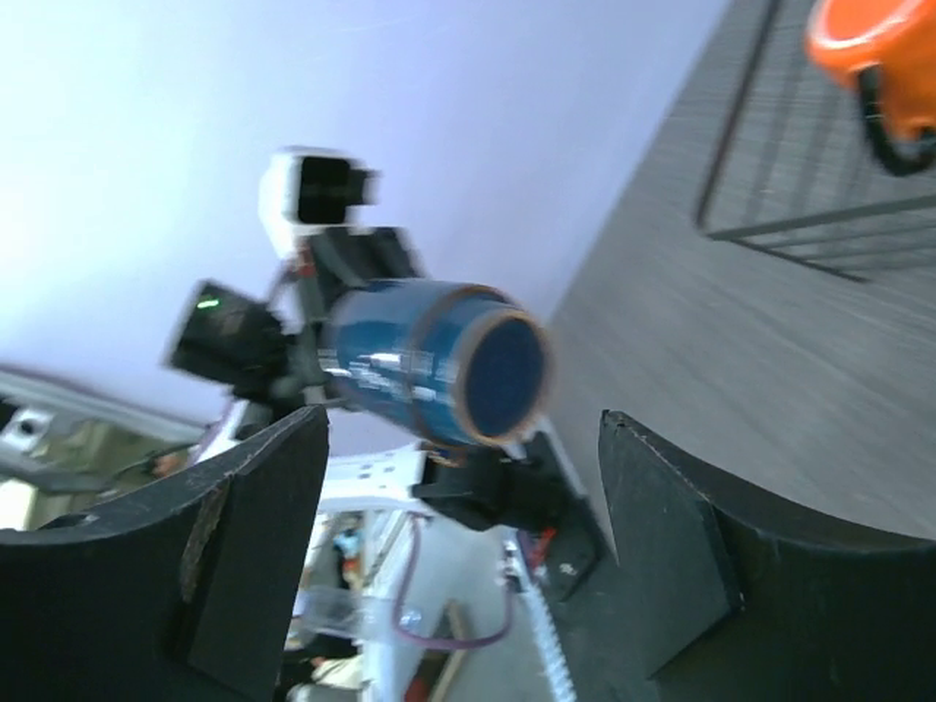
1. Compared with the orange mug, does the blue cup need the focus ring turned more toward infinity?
No.
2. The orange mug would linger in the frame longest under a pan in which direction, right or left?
Right.
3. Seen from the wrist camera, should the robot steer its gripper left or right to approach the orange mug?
Right.
